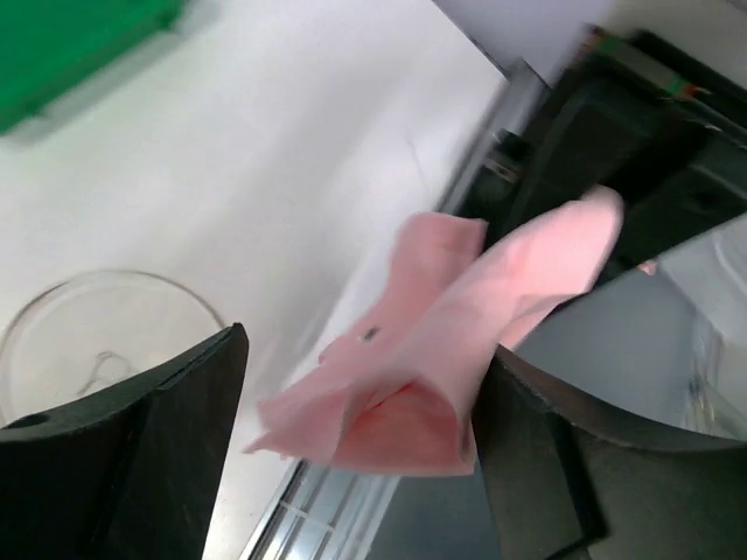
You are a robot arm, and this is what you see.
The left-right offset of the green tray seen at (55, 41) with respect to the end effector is 27.0 cm left.
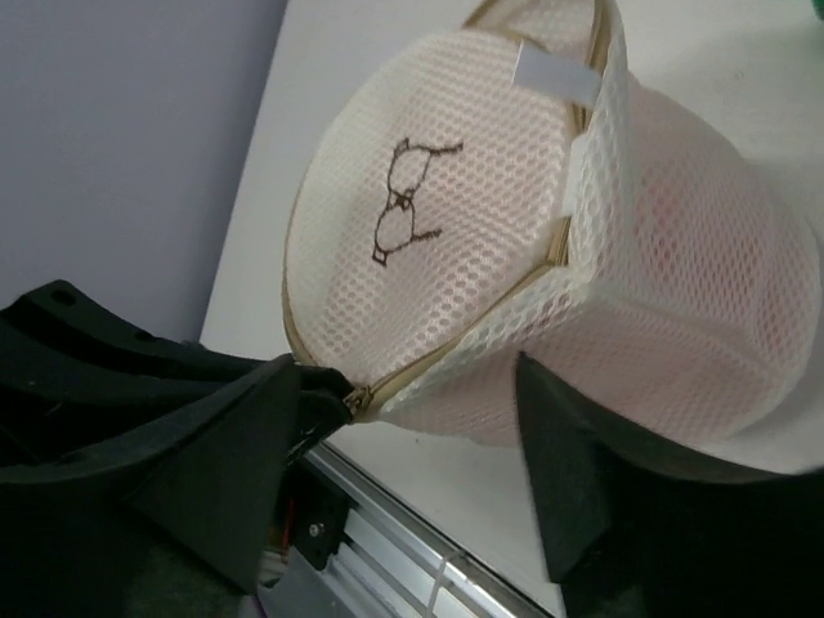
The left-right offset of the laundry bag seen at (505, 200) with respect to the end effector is 3.3 cm right.
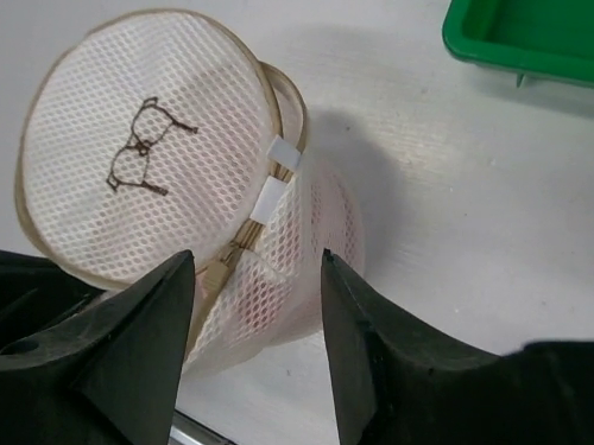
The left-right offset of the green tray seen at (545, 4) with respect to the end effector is 19.1 cm right.
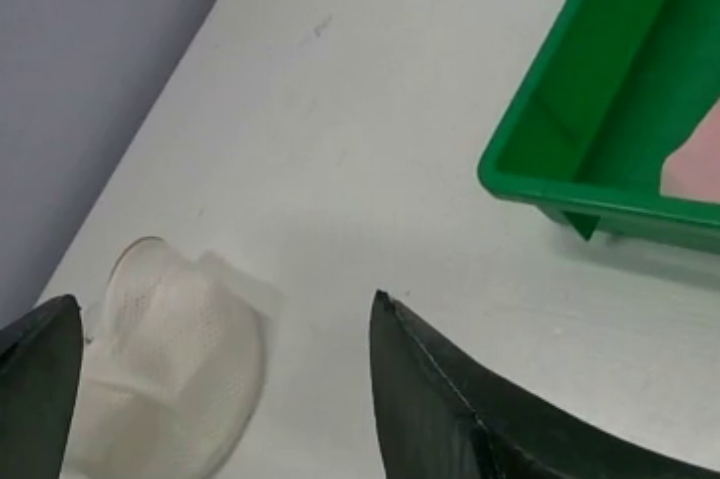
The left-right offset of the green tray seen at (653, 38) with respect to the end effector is 24.6 cm right.
